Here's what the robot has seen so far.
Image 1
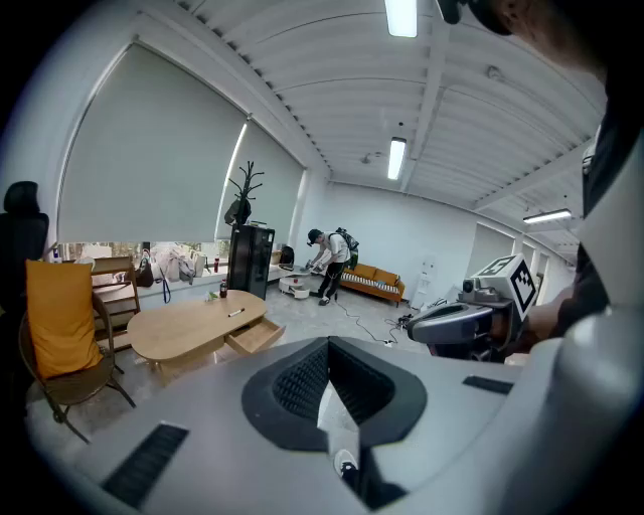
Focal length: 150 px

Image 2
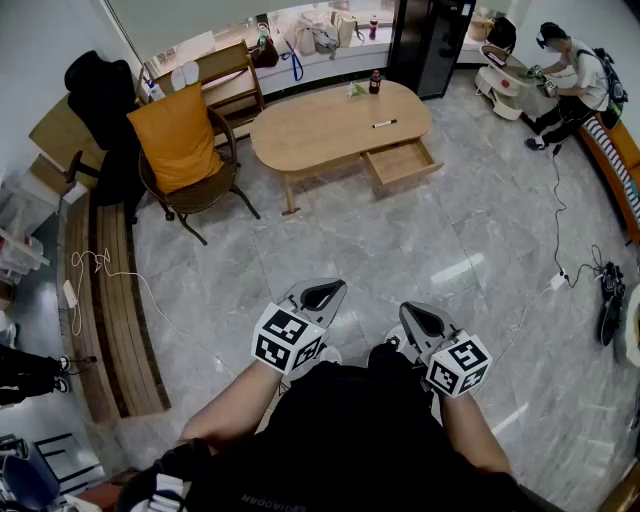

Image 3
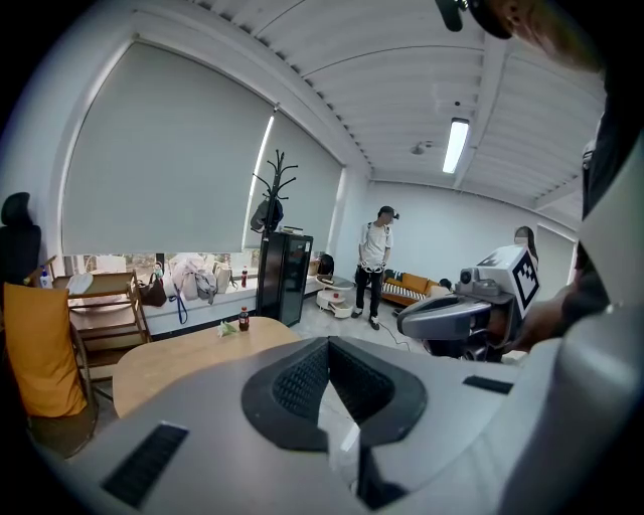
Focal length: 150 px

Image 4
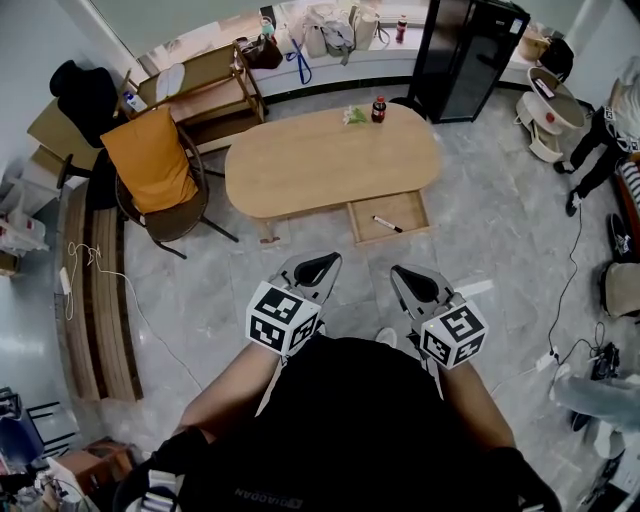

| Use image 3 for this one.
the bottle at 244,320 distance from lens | 0.81 m |
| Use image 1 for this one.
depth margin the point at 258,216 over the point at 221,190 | 0.69 m |
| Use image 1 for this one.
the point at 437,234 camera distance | 3.17 m |
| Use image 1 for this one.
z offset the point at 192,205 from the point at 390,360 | 1.27 m |
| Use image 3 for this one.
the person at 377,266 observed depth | 1.96 m |
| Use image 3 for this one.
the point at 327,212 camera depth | 2.73 m |
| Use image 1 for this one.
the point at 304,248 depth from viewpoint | 3.66 m |
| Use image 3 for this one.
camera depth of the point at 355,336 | 1.73 m |
